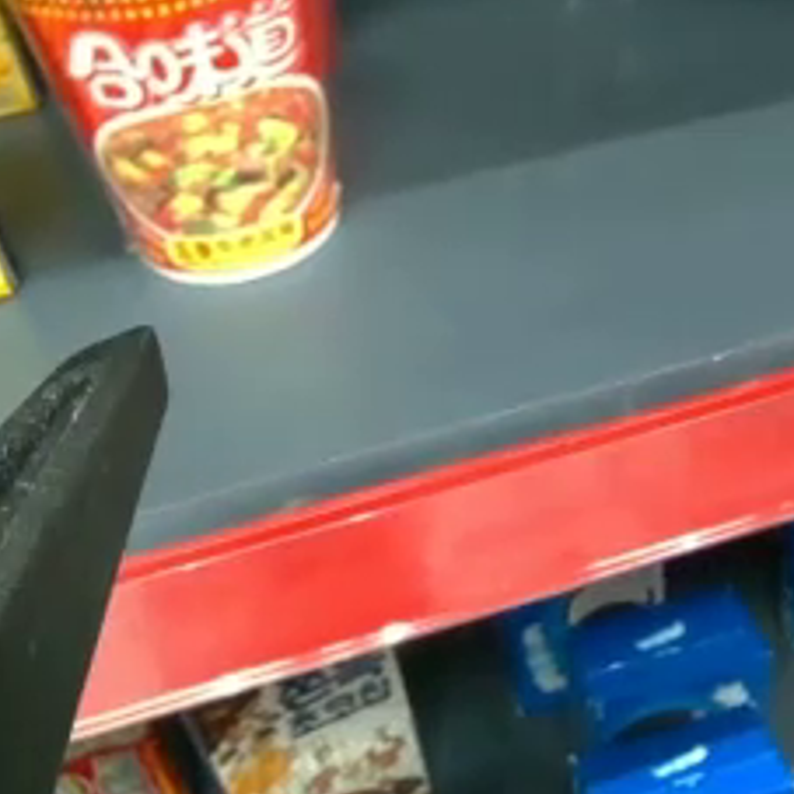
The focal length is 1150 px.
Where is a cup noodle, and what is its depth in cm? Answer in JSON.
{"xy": [180, 36], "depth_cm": 29.2}
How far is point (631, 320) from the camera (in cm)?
32.5
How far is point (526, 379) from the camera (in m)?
0.308
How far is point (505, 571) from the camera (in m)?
0.303
